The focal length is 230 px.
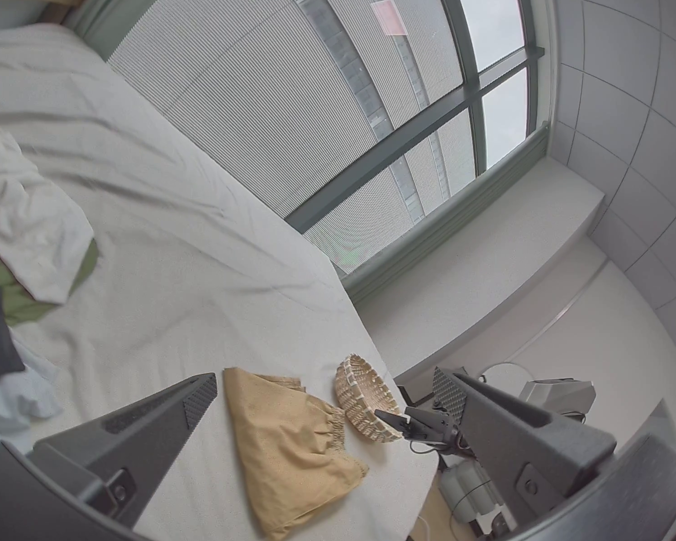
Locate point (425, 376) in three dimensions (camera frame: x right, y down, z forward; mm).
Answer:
(939, 1126, 2325)

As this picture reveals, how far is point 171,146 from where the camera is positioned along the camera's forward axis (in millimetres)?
606

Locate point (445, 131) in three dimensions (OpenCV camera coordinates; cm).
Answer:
(78.8, -98.8, 145.1)

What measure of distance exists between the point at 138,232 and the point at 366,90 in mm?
1329

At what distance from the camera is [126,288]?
264 millimetres

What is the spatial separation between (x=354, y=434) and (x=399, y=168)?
1.52 m

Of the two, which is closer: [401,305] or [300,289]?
[300,289]

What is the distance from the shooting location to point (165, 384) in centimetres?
24.5

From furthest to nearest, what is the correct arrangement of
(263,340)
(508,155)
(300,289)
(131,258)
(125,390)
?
1. (508,155)
2. (300,289)
3. (263,340)
4. (131,258)
5. (125,390)

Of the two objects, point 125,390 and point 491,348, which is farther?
point 491,348

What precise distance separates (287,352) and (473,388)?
1.721 feet

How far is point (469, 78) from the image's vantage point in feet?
4.01

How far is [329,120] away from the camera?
1.16 metres

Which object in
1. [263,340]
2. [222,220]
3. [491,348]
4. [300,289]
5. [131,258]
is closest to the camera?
[131,258]

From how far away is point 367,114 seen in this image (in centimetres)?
122.3

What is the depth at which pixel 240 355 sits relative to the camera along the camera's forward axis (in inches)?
15.97

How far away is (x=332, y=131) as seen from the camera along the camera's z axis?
121.8 cm

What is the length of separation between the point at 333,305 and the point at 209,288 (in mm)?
716

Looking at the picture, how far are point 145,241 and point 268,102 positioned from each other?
3.231ft

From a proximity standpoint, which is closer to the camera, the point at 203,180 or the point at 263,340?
the point at 263,340

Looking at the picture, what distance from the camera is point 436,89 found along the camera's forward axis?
1.25m

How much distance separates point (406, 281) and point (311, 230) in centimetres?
107.5

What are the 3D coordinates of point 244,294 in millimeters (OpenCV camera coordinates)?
(-222, 60, 530)
